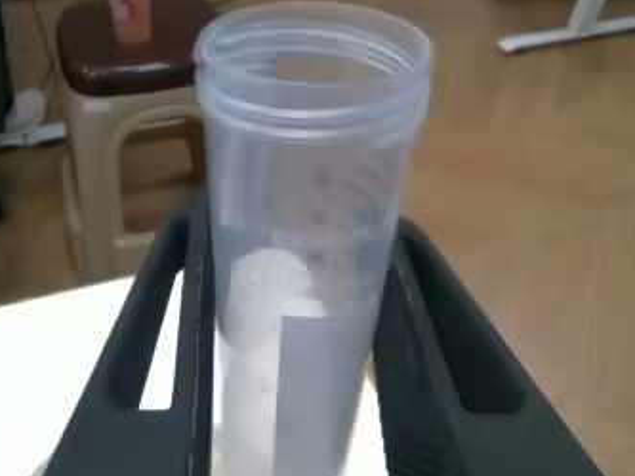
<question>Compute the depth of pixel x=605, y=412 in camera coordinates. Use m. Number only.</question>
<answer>1.11</answer>
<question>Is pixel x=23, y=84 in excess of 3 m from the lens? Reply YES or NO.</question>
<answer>NO</answer>
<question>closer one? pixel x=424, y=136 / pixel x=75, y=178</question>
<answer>pixel x=75, y=178</answer>
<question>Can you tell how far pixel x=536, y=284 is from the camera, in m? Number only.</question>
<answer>1.32</answer>
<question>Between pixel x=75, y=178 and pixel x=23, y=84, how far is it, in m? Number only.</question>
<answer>0.84</answer>
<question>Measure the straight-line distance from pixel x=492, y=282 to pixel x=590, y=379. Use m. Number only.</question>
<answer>0.26</answer>
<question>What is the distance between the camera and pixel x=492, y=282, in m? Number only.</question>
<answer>1.31</answer>
